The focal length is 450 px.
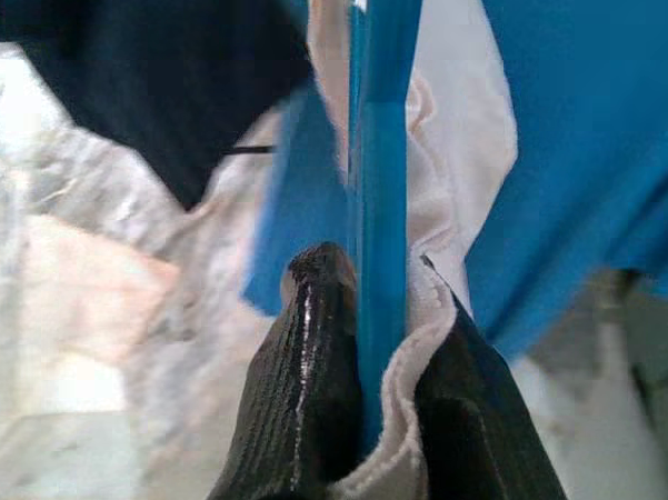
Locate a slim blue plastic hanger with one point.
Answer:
[379, 156]

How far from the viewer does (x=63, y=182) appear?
0.906 meters

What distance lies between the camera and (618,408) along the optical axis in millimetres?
806

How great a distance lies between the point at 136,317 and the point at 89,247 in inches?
7.01

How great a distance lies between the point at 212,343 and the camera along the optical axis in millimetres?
768

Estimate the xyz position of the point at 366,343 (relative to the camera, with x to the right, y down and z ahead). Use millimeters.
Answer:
(4, 13, 63)

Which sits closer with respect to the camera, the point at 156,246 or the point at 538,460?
the point at 538,460

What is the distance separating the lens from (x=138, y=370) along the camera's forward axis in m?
0.741

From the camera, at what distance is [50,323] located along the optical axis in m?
0.769

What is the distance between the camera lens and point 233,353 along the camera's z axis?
0.762 metres

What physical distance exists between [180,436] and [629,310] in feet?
2.667

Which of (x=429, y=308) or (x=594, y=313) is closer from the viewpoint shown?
(x=429, y=308)

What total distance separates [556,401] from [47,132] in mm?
1162

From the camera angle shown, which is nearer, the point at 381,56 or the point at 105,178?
the point at 381,56

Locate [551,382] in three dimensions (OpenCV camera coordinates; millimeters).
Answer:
(391, 239, 812)

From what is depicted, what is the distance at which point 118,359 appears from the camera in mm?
747

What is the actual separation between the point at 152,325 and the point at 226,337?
13.1 cm

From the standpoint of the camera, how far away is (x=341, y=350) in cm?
6.2
